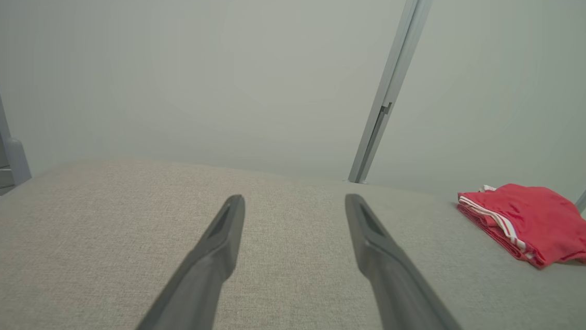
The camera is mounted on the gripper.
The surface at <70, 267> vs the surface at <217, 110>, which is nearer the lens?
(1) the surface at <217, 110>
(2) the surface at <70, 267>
2
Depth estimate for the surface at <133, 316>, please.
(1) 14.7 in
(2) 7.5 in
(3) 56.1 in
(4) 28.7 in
2
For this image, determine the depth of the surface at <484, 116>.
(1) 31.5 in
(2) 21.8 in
1
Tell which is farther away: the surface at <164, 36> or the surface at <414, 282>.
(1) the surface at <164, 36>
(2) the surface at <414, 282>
1
